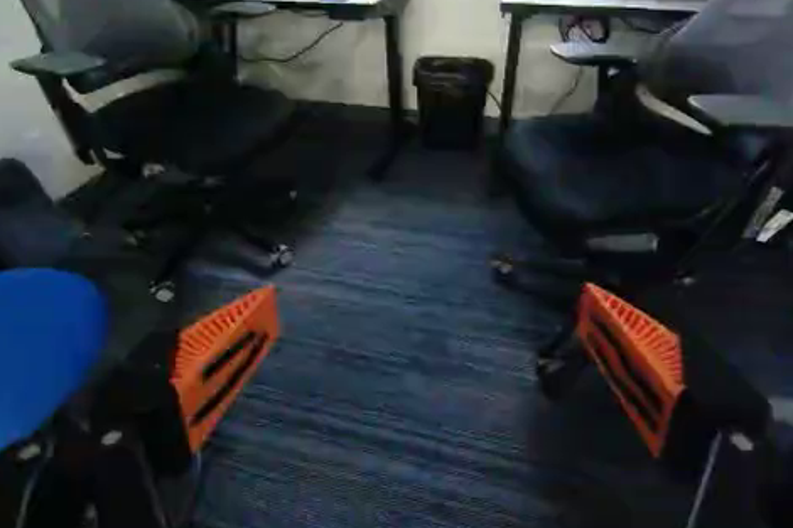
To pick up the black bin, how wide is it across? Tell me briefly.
Looks like 1.0 ft.
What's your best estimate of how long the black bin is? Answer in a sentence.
It's 1.4 ft long.
